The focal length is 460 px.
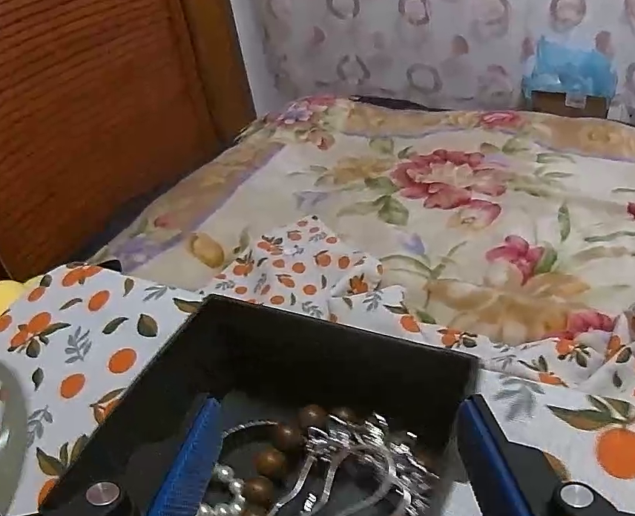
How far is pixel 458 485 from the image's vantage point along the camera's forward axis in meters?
0.17

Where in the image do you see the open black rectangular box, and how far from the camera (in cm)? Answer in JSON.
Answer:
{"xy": [343, 354], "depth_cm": 18.1}

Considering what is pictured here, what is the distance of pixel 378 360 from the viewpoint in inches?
6.78

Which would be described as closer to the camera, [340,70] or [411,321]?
[411,321]

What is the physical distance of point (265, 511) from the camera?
6.42 inches

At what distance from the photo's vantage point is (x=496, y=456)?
86 mm

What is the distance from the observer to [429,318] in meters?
0.61

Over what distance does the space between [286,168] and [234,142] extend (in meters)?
0.27

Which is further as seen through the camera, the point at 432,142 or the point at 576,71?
the point at 576,71

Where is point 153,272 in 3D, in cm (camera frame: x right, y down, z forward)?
(-28.6, 2.3, 76.1)

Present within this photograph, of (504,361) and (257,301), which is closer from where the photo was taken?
(504,361)

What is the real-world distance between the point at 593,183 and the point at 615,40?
1054 millimetres

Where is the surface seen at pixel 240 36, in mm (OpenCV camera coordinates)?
(-381, -1081, 2028)

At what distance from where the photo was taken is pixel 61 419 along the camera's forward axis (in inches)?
9.43

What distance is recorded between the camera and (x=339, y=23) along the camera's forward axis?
1866mm

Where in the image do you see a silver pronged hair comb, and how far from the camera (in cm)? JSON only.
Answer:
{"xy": [343, 503], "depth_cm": 17.0}

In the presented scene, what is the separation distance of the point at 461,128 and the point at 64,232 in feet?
3.30

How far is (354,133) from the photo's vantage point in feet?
4.01

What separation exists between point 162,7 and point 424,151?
0.79m
